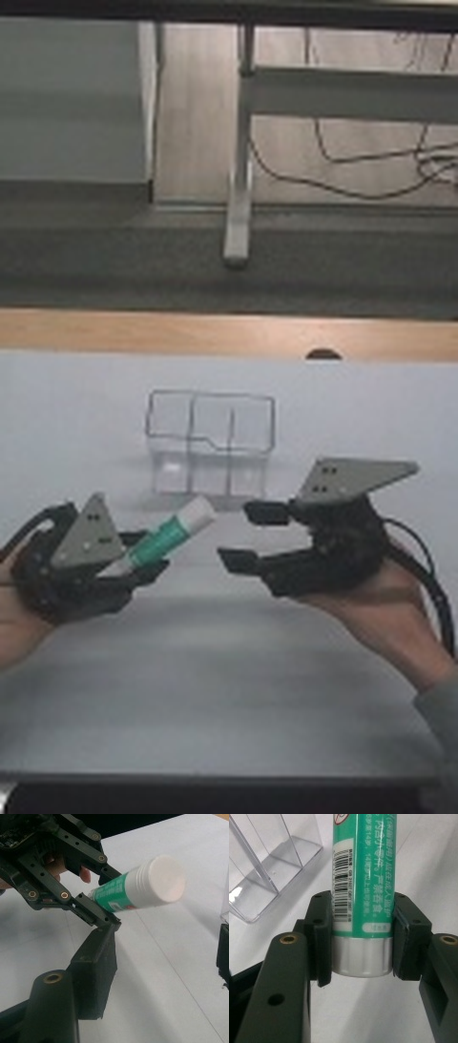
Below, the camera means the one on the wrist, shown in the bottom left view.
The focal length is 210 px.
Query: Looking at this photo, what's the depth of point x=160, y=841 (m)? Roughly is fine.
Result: It's roughly 0.42 m from the lens.
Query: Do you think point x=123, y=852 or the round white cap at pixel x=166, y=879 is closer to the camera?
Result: The round white cap at pixel x=166, y=879.
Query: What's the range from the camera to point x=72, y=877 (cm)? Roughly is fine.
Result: It's about 39 cm away.
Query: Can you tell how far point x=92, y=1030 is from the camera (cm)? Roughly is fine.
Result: I'd say 19 cm.
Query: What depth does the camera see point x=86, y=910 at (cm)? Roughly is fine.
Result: It's 17 cm away.
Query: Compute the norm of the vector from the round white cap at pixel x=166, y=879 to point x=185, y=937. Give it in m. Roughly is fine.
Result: Roughly 0.14 m.
